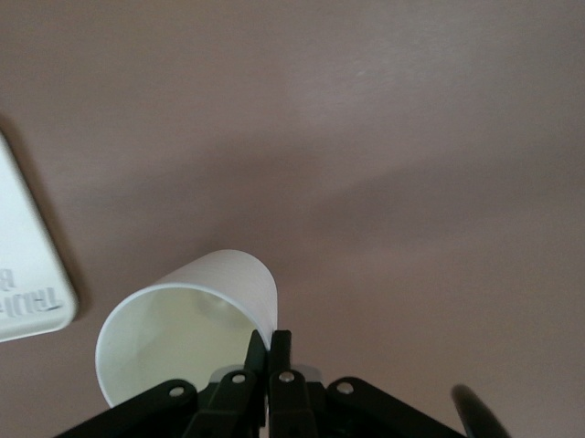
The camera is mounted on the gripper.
Where in the image do you see the cup, and how far from the camera (in cm)? Answer: (187,324), 21 centimetres
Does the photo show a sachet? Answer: no
